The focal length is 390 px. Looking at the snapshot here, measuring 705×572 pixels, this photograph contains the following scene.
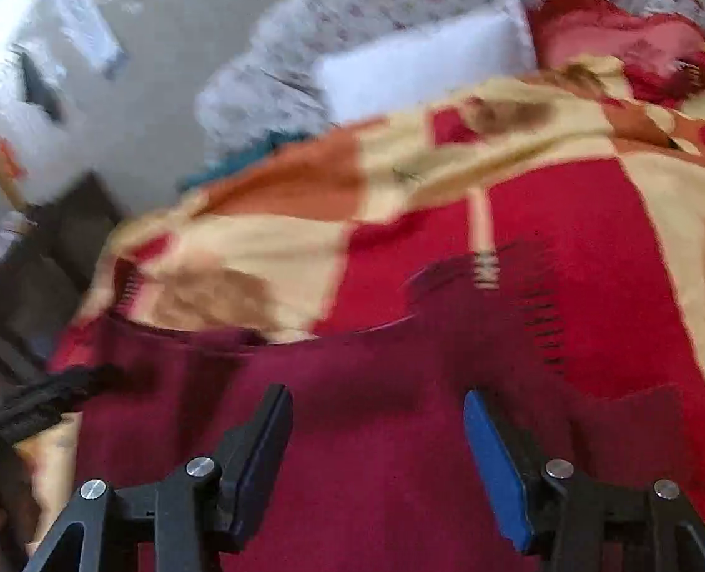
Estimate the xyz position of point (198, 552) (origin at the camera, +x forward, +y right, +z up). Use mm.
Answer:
(51, -28, -46)

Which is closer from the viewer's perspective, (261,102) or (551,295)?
(551,295)

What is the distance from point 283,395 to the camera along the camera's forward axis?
0.366 ft

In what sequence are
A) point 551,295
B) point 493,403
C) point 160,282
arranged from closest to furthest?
point 493,403 < point 551,295 < point 160,282

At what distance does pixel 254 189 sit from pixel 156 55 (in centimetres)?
107.9

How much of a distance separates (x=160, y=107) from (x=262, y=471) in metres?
1.494

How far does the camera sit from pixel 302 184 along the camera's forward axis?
0.435 metres

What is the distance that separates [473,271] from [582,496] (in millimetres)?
216

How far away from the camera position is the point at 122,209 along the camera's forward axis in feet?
5.260

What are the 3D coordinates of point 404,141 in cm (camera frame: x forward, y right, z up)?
(37.6, 5.3, 15.1)

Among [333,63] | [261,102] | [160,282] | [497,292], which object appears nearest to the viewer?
[497,292]

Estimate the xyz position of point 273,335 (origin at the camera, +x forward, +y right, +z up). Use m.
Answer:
(0.290, -0.061, -0.038)

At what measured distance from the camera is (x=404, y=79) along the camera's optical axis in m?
0.587

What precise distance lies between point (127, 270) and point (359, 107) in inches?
19.11

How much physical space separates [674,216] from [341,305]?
274 millimetres

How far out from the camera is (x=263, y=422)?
9.6 cm

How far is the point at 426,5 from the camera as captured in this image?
1.930 ft

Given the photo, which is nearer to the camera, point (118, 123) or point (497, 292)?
point (497, 292)

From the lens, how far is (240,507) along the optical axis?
6.8cm

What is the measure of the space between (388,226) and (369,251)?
30 millimetres

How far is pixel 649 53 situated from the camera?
39.7 cm

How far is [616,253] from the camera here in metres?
0.204

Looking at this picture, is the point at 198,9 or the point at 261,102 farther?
the point at 198,9
